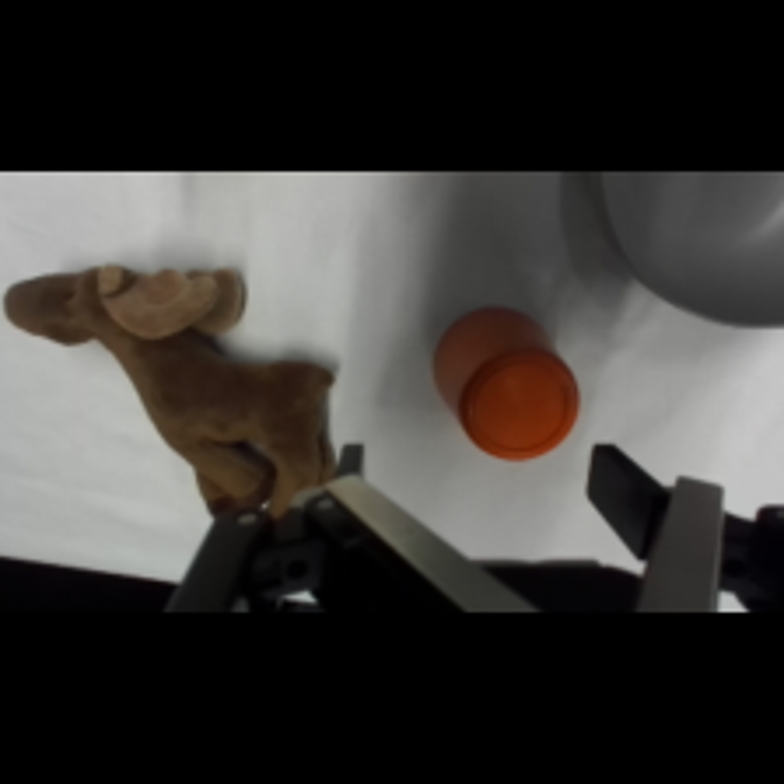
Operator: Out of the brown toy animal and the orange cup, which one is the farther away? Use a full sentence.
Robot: Looking at the brown toy animal and the orange cup, the one further back is the brown toy animal.
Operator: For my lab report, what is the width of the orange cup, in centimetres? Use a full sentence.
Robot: The physical width of the orange cup comes out to 5.7 cm.
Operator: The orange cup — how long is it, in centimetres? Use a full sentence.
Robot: The longest visible dimension of the orange cup is 8.9 cm.
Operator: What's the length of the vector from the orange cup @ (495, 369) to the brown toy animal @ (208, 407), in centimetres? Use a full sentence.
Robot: Taking depth into account, the orange cup @ (495, 369) and the brown toy animal @ (208, 407) are 16.1 cm apart.
